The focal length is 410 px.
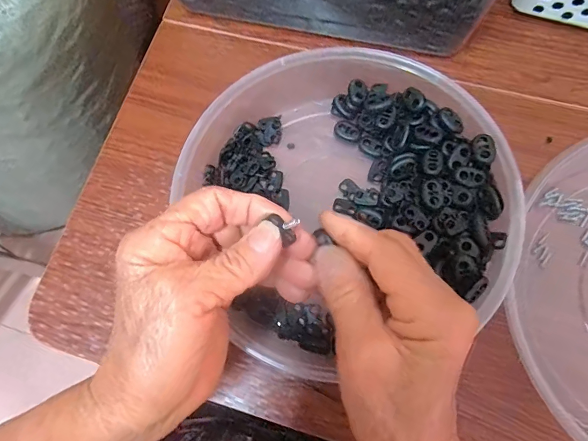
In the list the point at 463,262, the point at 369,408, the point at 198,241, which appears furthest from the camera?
the point at 463,262

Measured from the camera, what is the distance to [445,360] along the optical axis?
0.164 m

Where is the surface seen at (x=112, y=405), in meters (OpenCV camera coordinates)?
(-0.078, 0.080, 0.175)

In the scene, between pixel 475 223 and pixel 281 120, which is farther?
pixel 281 120

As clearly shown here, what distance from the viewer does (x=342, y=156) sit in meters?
0.323

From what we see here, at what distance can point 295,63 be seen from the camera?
11.90 inches

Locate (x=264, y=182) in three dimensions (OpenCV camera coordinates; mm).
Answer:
(-22, -29, 312)

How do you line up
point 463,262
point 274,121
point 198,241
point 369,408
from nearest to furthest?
point 369,408 → point 198,241 → point 463,262 → point 274,121

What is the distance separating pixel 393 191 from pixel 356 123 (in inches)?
2.54

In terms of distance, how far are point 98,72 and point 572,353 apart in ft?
1.978

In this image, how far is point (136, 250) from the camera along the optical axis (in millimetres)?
183

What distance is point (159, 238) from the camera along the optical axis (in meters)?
0.184

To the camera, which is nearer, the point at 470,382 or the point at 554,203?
the point at 470,382

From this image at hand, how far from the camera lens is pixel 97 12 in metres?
0.500

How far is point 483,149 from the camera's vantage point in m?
0.274

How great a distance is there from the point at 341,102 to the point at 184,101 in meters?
0.126

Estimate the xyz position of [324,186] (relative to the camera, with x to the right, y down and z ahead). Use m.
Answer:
(0.023, -0.026, 0.314)

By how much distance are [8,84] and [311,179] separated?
0.397 meters

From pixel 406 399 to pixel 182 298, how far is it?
10.1 cm

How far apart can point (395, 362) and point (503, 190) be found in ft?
0.532

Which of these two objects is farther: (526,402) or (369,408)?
(526,402)

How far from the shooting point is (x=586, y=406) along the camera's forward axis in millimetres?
262

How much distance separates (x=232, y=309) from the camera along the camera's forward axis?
271 millimetres
